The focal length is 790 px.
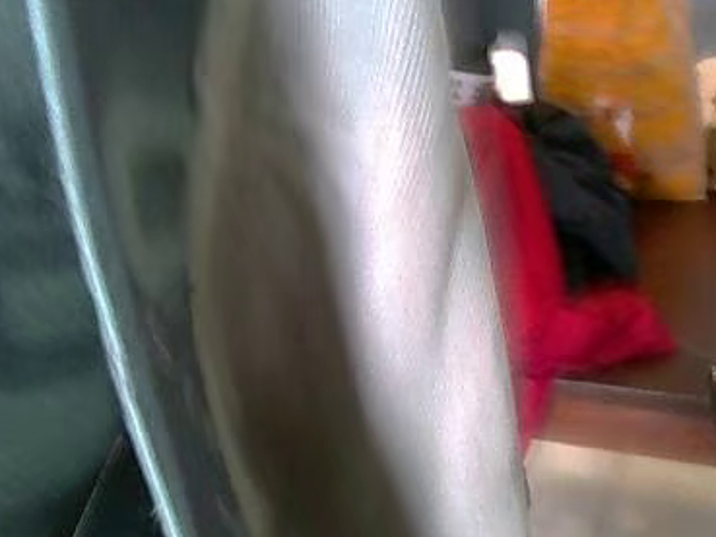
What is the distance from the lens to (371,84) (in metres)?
0.101

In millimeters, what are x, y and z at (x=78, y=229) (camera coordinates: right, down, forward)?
(-25, -4, 73)

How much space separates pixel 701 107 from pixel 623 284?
265mm

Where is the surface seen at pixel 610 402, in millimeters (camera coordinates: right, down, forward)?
(194, 102, 587)

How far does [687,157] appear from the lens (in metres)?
0.837

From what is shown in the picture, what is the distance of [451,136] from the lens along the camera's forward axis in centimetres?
10.4

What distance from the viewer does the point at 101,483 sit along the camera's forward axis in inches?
2.96

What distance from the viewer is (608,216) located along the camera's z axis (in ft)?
2.301

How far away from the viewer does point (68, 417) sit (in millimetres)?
80

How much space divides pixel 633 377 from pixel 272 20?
1.808ft

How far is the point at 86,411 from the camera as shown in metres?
0.081

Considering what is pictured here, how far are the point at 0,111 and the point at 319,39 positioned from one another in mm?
41

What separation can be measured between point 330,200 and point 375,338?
0.064ft

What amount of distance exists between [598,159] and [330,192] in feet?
2.343

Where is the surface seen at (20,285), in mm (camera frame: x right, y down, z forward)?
(-33, 2, 79)

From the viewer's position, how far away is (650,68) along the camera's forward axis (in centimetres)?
81.0

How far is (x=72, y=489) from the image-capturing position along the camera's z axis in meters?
0.081
